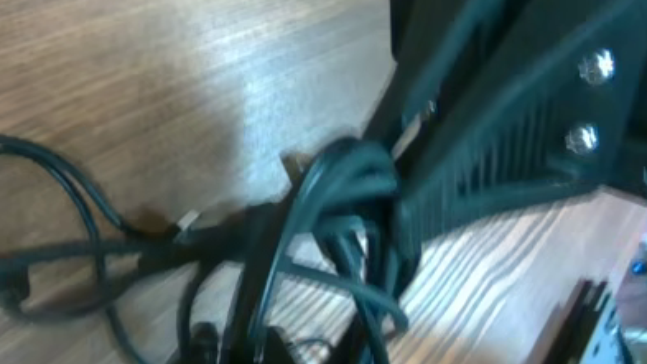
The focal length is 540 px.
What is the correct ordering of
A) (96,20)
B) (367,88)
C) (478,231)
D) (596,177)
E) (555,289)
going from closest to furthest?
(596,177)
(96,20)
(367,88)
(478,231)
(555,289)

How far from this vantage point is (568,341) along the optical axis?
1.708ft

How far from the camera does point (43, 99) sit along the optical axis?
20.3 cm

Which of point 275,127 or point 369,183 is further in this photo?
point 275,127

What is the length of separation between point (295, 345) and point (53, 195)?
15.3 cm

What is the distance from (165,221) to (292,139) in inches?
3.68

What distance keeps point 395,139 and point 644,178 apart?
76 millimetres

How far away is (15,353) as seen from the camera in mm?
189

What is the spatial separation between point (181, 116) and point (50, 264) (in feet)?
0.301

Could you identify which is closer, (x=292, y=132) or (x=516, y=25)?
(x=516, y=25)

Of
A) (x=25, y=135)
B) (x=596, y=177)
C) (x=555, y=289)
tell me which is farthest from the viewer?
(x=555, y=289)

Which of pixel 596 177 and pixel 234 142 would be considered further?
pixel 234 142

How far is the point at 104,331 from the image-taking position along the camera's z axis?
8.46 inches

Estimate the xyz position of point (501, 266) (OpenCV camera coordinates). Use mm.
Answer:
(142, 68, 463)

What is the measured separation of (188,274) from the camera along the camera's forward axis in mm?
247

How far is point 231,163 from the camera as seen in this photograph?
27.0cm

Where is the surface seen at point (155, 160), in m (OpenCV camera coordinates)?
(-0.078, -0.010, 0.239)

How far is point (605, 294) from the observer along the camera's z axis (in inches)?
22.18

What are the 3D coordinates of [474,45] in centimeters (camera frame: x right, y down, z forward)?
(3.8, -3.5, 14.3)

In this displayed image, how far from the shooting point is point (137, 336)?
0.739 ft

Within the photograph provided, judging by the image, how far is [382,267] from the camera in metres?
0.120

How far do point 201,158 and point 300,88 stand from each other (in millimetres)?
84

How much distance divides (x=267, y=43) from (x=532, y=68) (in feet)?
0.645
